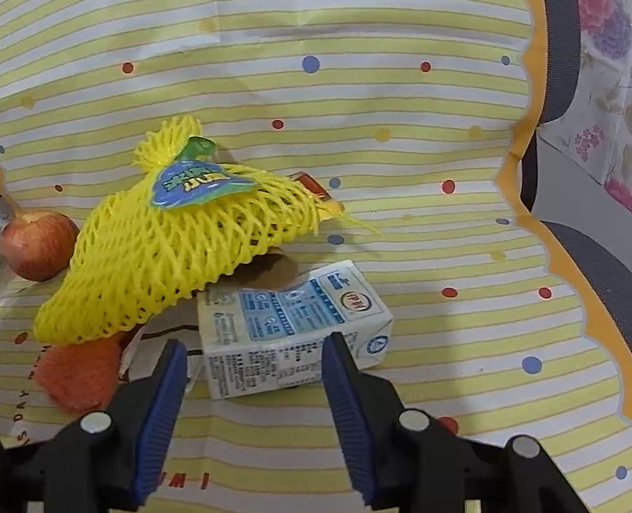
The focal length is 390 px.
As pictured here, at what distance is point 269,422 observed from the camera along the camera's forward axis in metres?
0.20

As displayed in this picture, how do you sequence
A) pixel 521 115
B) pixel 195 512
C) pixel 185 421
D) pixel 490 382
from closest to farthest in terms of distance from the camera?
pixel 195 512
pixel 185 421
pixel 490 382
pixel 521 115

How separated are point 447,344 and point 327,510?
13.3 cm

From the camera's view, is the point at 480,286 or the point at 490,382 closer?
the point at 490,382

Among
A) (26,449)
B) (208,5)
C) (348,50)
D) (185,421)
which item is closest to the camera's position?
(26,449)

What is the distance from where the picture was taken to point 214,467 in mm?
174

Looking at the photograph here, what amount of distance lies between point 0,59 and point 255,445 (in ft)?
1.32

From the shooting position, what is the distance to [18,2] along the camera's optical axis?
229 mm

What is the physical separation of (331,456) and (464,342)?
11.9 centimetres

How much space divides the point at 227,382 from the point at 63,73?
0.29 meters

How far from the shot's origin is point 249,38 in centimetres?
27.6

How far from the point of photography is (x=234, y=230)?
190mm

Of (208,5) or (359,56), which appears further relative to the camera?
(359,56)

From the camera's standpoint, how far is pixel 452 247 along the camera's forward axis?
0.33 m

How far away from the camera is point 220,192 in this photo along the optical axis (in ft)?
0.63

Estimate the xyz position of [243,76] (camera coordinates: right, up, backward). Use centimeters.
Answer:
(-5.5, 14.8, -29.2)

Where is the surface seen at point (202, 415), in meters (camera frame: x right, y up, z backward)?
(-0.061, -0.089, -0.199)

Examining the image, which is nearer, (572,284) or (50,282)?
(572,284)

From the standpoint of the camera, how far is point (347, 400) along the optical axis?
94 mm

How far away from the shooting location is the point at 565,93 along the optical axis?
305mm

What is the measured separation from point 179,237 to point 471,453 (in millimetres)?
166

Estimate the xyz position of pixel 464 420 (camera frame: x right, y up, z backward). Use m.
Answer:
(0.090, -0.094, -0.202)

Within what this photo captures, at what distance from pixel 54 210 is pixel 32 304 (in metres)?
0.11
